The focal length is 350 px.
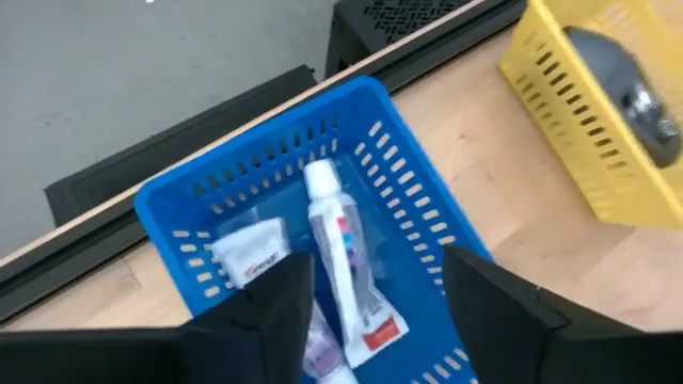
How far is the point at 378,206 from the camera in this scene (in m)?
0.197

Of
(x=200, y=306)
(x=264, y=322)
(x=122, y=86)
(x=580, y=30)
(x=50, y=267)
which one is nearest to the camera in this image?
(x=264, y=322)

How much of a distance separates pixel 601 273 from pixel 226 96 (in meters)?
1.072

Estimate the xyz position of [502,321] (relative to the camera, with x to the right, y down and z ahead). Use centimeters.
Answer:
(3.3, 2.6, 7.1)

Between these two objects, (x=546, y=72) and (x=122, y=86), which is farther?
(x=122, y=86)

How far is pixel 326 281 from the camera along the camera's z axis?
0.608 ft

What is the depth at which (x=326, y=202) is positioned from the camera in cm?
17.3

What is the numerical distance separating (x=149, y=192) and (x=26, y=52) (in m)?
1.328

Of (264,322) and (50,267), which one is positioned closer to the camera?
(264,322)

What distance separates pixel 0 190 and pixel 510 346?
131.4cm

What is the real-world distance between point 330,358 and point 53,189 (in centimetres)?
55.7

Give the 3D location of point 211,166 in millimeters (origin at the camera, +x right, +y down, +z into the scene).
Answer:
(-55, -12, 142)

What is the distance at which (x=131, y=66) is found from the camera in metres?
1.059

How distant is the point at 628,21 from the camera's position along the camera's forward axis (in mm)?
236

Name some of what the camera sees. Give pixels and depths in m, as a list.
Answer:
- white toiletry tube (342, 256): 0.167 m
- blue bin (213, 213): 0.172 m

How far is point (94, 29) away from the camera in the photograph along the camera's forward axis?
1069 mm

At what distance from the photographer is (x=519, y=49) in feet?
0.683

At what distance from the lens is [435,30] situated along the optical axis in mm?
209
